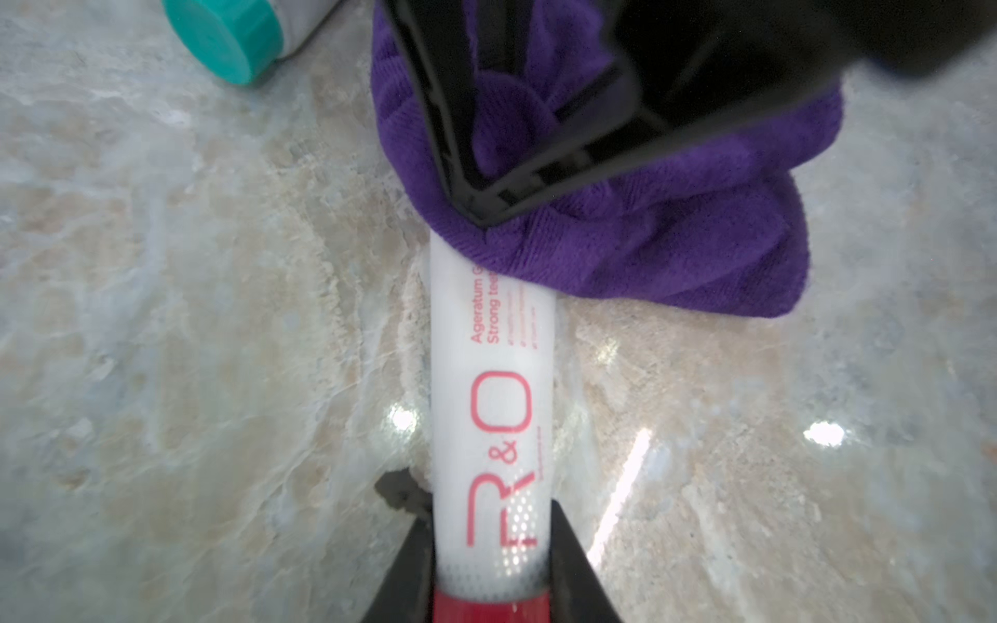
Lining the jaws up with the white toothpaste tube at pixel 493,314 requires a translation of 0 mm left and 47 mm up.
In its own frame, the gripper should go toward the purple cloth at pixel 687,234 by 59 mm right and 59 mm up.
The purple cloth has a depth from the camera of 107 mm.
